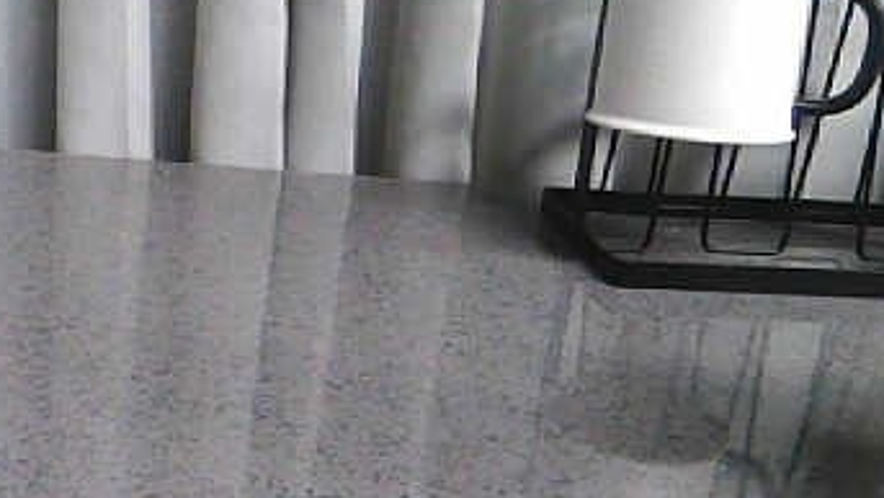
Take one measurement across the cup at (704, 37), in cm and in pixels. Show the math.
Physical size ≈ 13.0 cm
Endpoints: (604, 29), (883, 54)
Size in pixels = √((883 - 604)² + (54 - 29)²) = 280 px
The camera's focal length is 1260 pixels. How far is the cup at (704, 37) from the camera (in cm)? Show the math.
Depth = focal length × physical size / size in pixels = 1260 × 13.0 / 280 = 58.5 cm
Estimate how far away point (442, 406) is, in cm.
47.2
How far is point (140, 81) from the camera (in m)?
0.79
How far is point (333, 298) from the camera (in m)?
0.58
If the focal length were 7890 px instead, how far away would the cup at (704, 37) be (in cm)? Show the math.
Depth = focal length × physical size / size in pixels = 7890 × 13.0 / 280 = 366.3 cm
